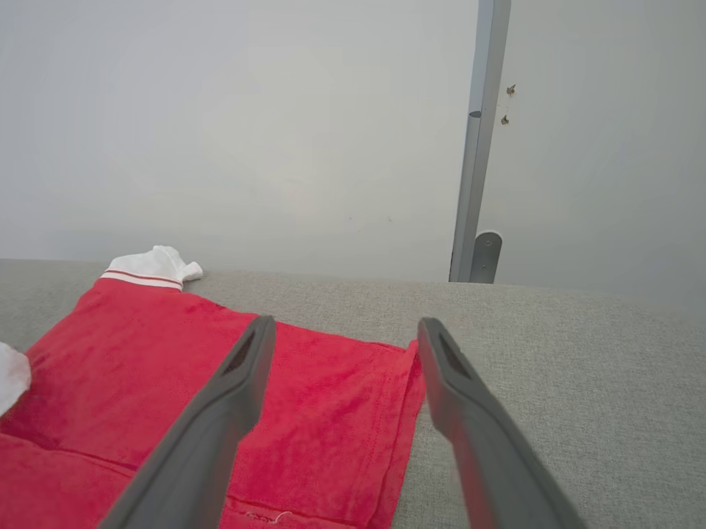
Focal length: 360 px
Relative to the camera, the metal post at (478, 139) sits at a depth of 52.8 centimeters.
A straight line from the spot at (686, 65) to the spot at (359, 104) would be 41.9 centimeters long.
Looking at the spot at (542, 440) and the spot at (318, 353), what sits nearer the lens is the spot at (542, 440).
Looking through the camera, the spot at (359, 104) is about 47.1 centimeters away.
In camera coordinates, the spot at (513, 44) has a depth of 47.0 centimeters.
